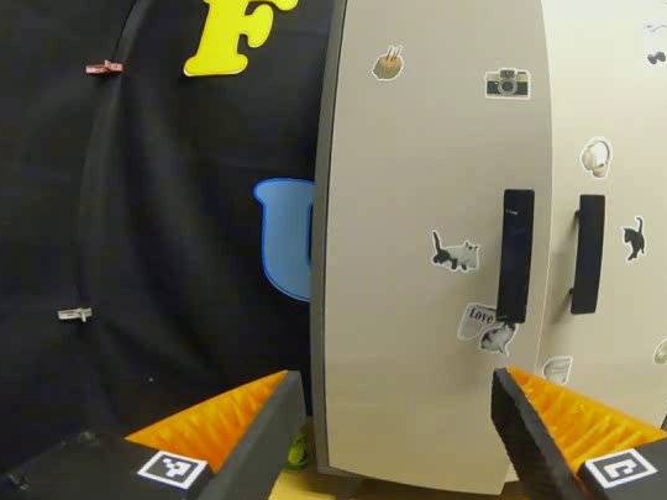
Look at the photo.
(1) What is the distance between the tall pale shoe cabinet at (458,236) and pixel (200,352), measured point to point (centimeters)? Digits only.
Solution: 76.9
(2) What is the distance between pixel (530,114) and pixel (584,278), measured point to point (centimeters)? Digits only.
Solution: 19.9
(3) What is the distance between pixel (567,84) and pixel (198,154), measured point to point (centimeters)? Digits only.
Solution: 80.1
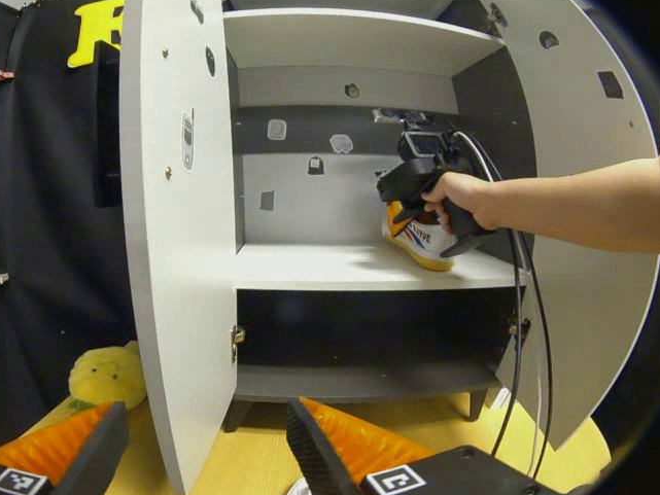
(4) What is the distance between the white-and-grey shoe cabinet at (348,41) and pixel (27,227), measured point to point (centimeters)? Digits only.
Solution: 96.5
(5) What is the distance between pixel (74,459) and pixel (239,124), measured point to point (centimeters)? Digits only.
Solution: 68.5
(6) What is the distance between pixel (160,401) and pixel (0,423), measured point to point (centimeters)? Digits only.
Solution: 98.2
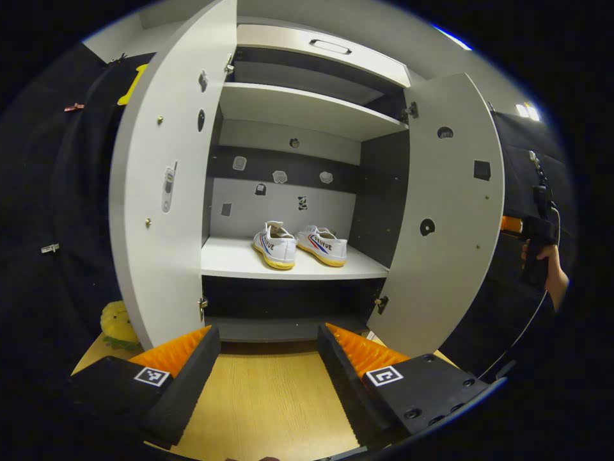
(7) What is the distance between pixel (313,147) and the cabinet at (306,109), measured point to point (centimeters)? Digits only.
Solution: 20.1
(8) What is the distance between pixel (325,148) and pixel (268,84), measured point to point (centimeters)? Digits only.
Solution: 33.7
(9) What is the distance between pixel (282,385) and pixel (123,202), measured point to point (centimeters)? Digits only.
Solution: 54.7
